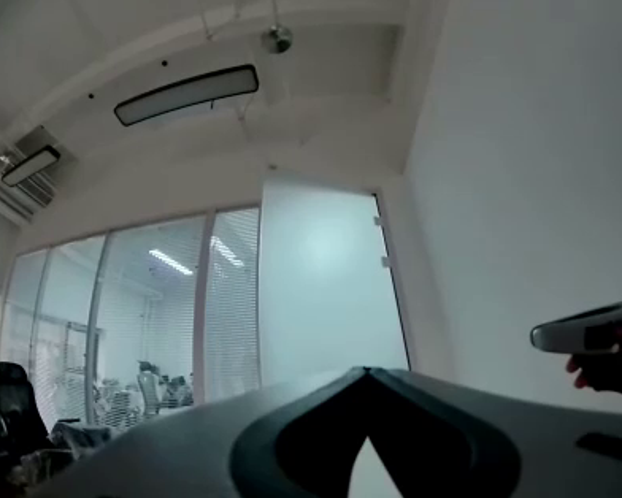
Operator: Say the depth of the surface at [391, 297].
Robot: From the viewpoint of this photo, the surface at [391, 297] is 1.50 m away.
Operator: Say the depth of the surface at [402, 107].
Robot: From the viewpoint of this photo, the surface at [402, 107] is 2.23 m away.
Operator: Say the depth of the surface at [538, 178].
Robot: From the viewpoint of this photo, the surface at [538, 178] is 0.50 m away.
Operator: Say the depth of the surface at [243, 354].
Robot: From the viewpoint of this photo, the surface at [243, 354] is 1.51 m away.
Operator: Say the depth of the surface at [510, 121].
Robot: From the viewpoint of this photo, the surface at [510, 121] is 0.58 m away.
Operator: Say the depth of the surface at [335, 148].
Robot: From the viewpoint of this photo, the surface at [335, 148] is 2.13 m away.
